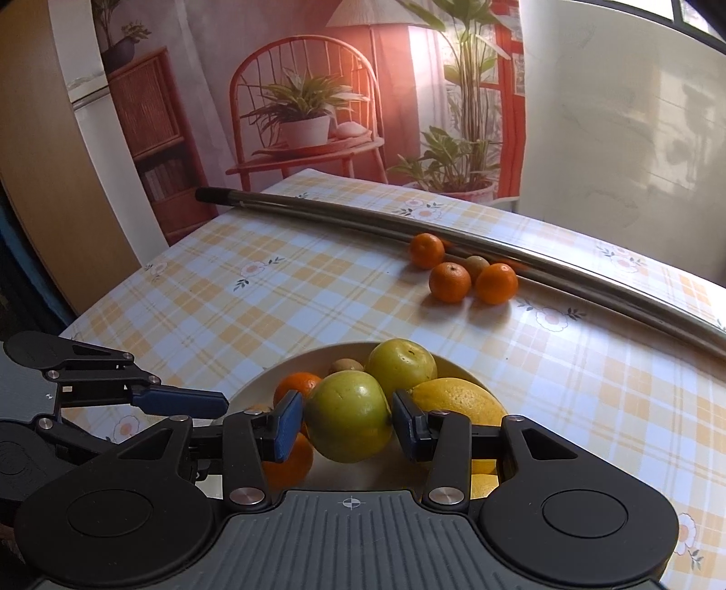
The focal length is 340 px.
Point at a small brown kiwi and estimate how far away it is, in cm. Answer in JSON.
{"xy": [346, 361], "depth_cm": 22.6}
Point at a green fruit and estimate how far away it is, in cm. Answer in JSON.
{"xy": [346, 408], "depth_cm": 12.9}
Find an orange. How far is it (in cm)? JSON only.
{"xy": [497, 283], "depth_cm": 26.7}
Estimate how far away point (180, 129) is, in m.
0.76
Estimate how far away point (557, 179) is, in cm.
105.4
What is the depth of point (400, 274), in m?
0.33
